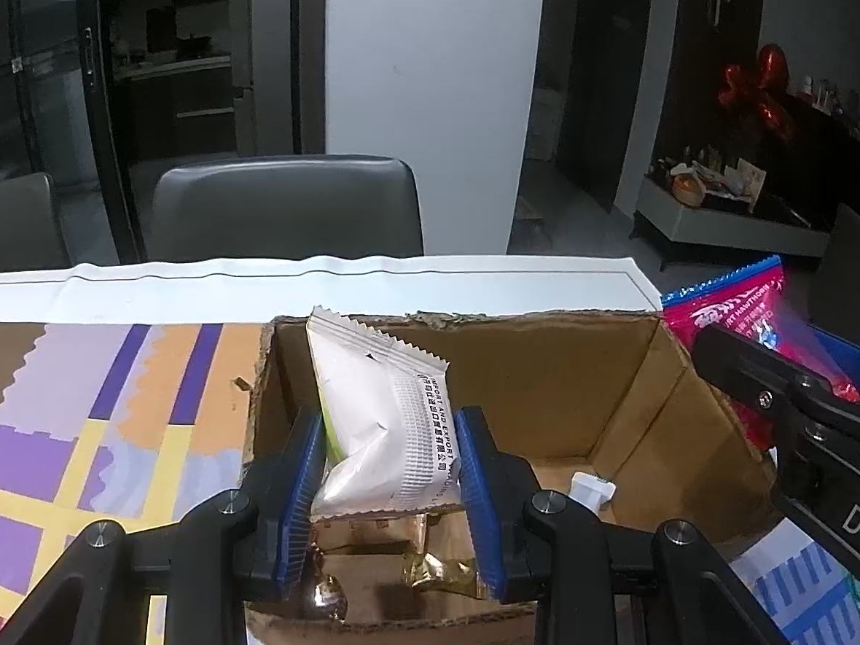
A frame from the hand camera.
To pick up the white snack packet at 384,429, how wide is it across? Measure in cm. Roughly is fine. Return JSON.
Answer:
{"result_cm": 3}
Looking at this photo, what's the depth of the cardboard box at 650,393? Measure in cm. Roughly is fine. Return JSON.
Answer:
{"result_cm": 24}
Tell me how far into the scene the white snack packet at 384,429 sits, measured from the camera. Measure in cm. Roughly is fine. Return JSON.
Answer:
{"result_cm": 10}
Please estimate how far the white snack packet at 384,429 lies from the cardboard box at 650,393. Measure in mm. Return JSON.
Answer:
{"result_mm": 223}
